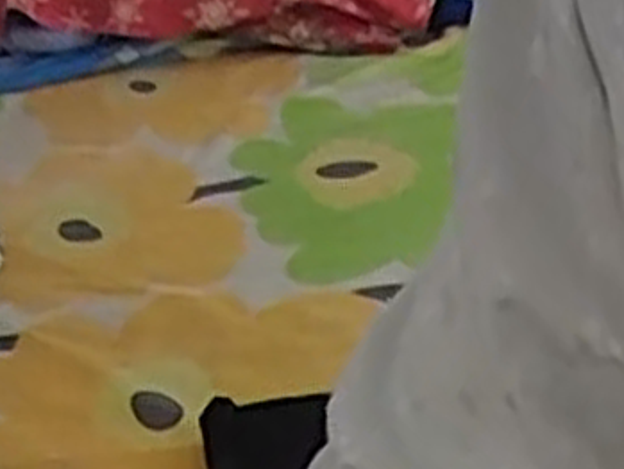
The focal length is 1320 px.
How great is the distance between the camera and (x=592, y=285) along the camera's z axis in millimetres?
311

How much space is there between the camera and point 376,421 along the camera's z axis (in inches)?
15.64

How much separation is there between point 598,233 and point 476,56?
50 mm

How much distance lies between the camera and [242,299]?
1113mm

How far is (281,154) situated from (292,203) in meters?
0.113

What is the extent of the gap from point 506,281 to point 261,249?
0.862 m

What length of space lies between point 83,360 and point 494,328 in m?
0.737

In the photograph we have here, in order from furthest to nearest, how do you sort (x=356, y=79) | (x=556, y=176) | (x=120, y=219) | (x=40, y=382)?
(x=356, y=79) → (x=120, y=219) → (x=40, y=382) → (x=556, y=176)

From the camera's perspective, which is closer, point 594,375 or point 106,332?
point 594,375

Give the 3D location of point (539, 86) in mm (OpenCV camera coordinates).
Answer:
(52, -34, 310)

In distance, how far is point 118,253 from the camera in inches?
47.35

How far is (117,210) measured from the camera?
4.186 ft

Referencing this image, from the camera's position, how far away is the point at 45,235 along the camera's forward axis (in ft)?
4.000

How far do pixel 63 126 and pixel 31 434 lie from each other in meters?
0.570

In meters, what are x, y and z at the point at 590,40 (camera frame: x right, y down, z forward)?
(0.057, -0.040, 0.275)

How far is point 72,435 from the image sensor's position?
0.949m

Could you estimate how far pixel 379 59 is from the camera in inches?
61.26

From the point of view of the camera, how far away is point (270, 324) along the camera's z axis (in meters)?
1.074

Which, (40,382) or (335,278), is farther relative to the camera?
(335,278)

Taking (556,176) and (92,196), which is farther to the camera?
(92,196)

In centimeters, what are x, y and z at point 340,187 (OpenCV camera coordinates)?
(2.7, -4.5, 125.4)

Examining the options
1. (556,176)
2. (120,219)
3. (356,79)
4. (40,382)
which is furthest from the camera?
(356,79)

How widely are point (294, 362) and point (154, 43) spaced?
0.650 meters
